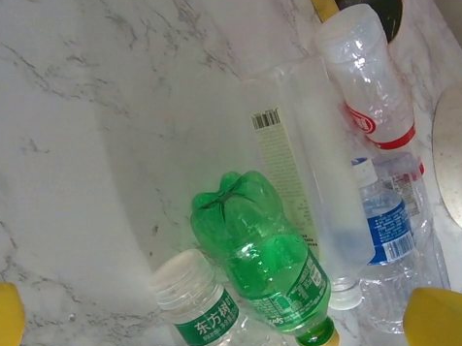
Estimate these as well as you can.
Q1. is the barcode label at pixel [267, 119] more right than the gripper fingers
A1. yep

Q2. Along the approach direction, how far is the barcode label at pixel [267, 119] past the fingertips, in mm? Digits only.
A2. 205

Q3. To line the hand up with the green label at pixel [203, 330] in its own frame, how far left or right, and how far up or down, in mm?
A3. 6 to the left, 115 down

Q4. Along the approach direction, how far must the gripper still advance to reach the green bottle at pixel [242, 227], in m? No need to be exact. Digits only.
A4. 0.13

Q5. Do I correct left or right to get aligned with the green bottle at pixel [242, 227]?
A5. right

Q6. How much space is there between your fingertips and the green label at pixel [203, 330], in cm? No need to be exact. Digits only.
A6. 14

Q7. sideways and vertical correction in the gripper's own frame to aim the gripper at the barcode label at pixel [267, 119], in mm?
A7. 39 to the right, 24 down

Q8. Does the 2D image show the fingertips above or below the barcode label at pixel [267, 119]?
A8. below

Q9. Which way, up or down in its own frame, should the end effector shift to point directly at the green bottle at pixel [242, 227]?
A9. down

